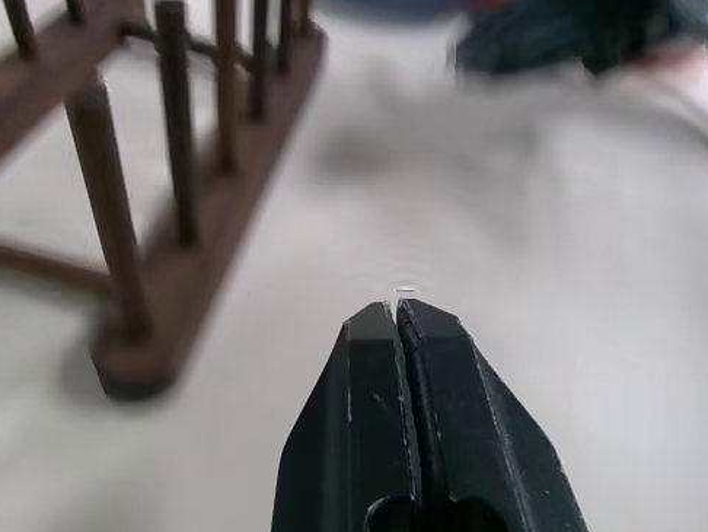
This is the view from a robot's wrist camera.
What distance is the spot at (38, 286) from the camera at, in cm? Around 17.7 centimeters.
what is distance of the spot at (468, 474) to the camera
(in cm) 6.1 centimeters or so.
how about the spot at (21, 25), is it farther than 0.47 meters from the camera No
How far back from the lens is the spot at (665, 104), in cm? The depth is 34.6 centimeters.
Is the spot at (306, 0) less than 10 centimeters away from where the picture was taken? No
